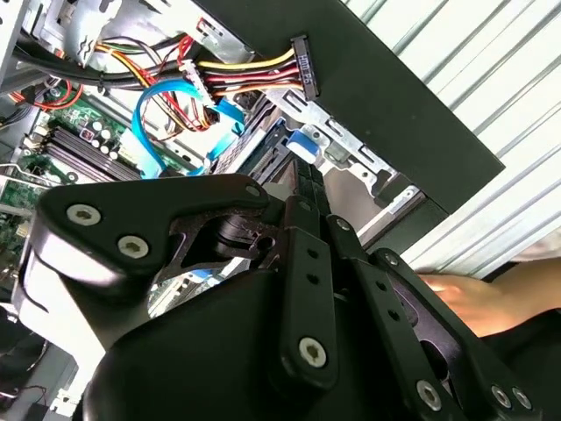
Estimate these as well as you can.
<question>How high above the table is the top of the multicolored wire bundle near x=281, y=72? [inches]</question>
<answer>7.1</answer>
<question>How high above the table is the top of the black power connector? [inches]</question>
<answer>7.3</answer>
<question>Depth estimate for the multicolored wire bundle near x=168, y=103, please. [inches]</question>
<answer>9.7</answer>
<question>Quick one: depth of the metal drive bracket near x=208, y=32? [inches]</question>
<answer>5.6</answer>
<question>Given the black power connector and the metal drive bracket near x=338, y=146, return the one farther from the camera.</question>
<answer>metal drive bracket</answer>
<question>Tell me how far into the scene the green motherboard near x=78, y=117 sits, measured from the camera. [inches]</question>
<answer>12.3</answer>
